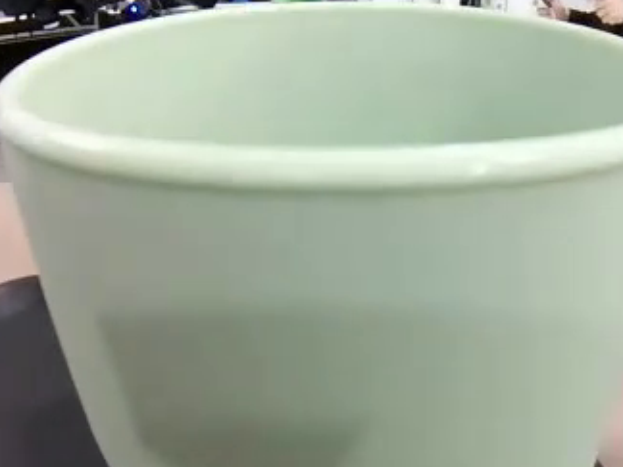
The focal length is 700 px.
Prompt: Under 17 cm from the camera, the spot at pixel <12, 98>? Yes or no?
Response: Yes

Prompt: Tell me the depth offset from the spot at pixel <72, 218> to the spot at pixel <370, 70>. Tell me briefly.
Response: Around 6.2 cm, I think.

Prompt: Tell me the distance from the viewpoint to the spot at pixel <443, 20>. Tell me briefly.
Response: 11.5 cm or so.

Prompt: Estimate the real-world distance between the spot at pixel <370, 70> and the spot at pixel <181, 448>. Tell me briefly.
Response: 7.7 cm

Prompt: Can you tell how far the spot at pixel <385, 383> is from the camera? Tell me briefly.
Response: Somewhere near 6.0 cm.

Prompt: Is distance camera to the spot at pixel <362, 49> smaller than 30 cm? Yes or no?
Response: Yes

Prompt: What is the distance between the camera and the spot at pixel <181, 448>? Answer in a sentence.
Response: Its depth is about 7.0 cm.

